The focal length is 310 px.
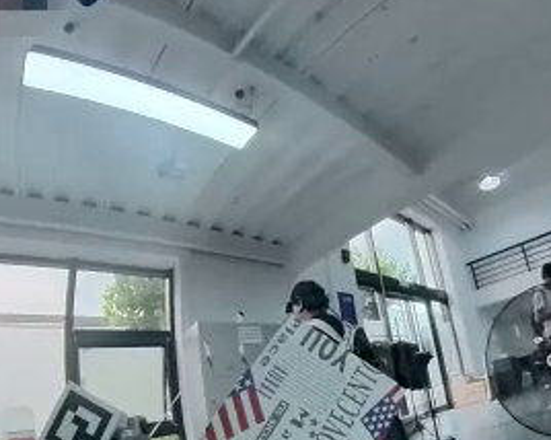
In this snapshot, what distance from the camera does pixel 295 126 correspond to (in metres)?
2.33

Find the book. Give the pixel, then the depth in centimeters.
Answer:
(290, 404), 30.1 centimeters

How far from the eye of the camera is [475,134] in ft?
6.98

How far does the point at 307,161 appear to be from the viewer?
2.65m

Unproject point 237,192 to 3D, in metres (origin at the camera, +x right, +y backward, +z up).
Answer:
(-0.329, -2.963, 0.241)

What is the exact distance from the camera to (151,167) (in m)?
2.60

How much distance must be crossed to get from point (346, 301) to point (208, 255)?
190.5cm

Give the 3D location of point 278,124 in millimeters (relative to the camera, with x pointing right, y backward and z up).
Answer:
(3, -2319, 658)

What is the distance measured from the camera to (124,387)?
275.2 centimetres

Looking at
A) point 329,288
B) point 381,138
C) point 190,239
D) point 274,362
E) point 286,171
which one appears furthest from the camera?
point 329,288

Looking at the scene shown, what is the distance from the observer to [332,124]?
2.09 meters

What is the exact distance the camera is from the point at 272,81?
183.7 cm

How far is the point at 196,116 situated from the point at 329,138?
1.04 meters

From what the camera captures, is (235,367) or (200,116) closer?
(200,116)

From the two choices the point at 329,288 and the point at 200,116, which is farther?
the point at 329,288

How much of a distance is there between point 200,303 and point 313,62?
91.21 inches

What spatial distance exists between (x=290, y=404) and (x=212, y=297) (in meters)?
3.09

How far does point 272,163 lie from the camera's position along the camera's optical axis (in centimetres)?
266.7
